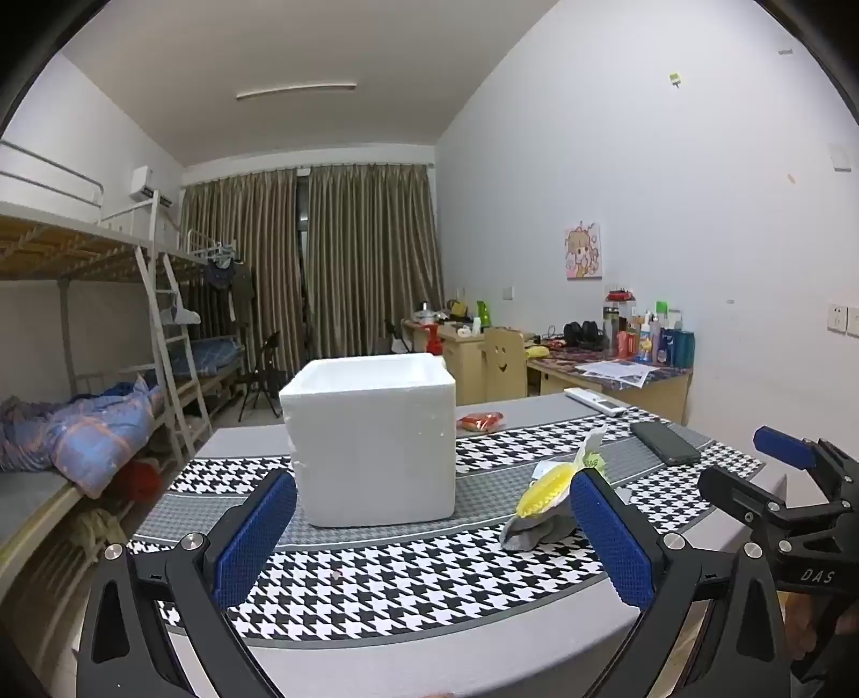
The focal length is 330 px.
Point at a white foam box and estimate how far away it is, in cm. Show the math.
Pixel: (372, 437)
Edge pixels: (288, 447), (455, 434)
Size in the image = √((455 - 288)² + (447 - 434)²) = 168 px
True size ≈ 16.8 cm
Distance = focal length · true size / size in the image = 330 · 16.8 / 168 = 33.0 cm
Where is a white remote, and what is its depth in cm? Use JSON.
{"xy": [592, 401], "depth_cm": 67.9}
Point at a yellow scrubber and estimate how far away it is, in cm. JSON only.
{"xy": [543, 490], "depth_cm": 27.2}
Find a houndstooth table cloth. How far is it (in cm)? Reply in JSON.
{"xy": [402, 579], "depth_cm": 26.0}
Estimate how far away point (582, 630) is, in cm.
18.1
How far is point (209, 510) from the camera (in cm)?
33.5
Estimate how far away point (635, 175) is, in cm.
112.0
